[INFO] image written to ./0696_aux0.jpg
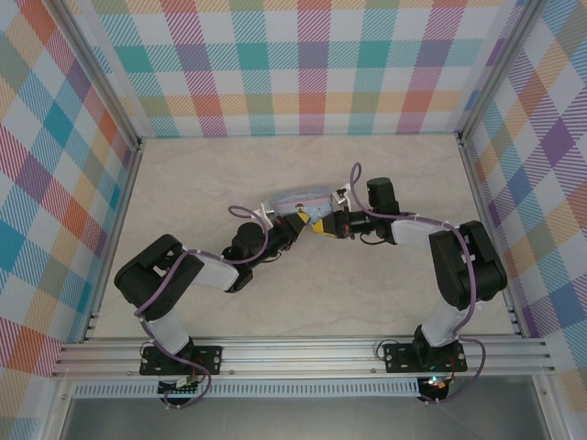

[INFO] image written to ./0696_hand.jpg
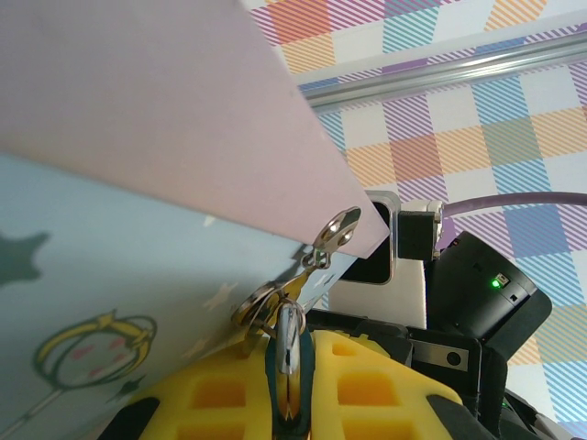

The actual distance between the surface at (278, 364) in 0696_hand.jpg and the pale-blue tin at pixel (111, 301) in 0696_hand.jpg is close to 37 mm.
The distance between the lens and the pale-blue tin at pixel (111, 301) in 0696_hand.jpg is 46 mm.
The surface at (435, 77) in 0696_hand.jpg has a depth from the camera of 717 mm.
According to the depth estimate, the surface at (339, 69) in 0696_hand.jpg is 706 mm from the camera.
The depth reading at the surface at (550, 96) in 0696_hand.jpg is 683 mm.
